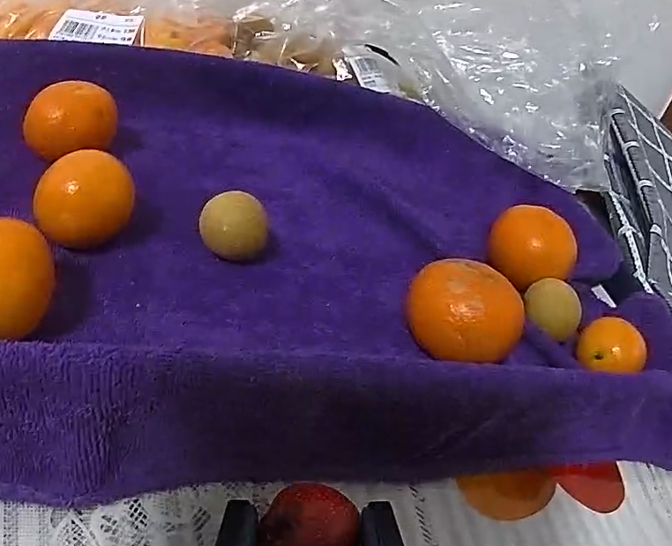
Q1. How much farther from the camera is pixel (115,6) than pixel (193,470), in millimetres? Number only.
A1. 181

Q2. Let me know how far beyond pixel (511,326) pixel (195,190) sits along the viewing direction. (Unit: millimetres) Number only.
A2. 43

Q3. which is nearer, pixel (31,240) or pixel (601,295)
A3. pixel (31,240)

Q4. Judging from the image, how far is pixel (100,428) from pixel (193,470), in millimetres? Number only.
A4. 27

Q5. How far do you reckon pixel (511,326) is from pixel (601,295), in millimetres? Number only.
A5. 112

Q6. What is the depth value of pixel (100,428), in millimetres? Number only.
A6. 104

